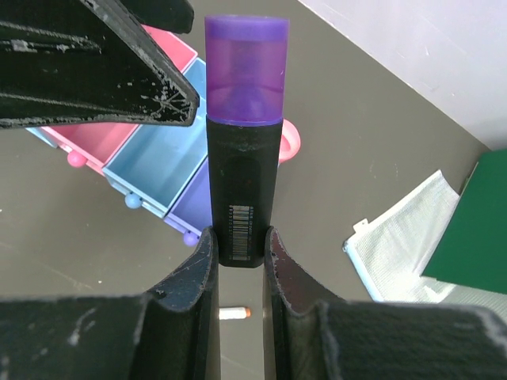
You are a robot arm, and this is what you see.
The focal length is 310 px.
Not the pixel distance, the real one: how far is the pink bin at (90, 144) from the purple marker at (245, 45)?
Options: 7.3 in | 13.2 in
13.2 in

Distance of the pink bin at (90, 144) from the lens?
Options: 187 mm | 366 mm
366 mm

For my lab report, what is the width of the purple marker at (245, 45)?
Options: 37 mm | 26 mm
26 mm

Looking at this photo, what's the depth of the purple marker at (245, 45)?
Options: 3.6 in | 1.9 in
3.6 in

